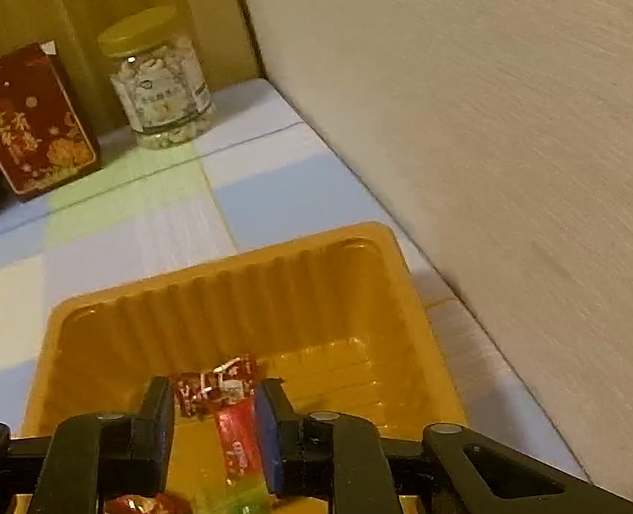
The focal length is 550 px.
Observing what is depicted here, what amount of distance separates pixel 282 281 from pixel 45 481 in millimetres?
265

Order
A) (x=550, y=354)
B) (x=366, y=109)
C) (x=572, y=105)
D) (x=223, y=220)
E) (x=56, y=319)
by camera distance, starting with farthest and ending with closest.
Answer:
1. (x=223, y=220)
2. (x=366, y=109)
3. (x=56, y=319)
4. (x=550, y=354)
5. (x=572, y=105)

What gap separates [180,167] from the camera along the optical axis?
566 millimetres

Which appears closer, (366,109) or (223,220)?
(366,109)

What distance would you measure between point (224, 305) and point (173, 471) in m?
0.10

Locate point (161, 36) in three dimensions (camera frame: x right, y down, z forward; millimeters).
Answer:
(-157, -234, 542)

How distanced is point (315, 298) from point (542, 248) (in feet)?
0.47

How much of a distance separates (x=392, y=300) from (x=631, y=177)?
14.6 cm

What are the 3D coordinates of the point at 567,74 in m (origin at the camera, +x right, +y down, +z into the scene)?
(0.095, -0.066, 0.185)

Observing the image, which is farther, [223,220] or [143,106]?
[143,106]

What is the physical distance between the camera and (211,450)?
30.8 cm

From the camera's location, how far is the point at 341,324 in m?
0.35

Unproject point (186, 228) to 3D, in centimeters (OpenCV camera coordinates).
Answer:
(-11.4, -2.5, 48.3)

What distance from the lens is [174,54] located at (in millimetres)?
554

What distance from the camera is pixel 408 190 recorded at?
0.39m

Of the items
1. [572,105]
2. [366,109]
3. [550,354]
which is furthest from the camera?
[366,109]

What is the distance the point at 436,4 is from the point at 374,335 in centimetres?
18.7

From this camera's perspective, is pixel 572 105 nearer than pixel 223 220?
Yes

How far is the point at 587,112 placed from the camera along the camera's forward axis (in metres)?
0.18

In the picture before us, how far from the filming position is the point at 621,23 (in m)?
0.15

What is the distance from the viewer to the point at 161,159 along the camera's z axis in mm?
591

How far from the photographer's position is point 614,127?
17.2 cm

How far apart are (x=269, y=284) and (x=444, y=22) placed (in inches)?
6.99
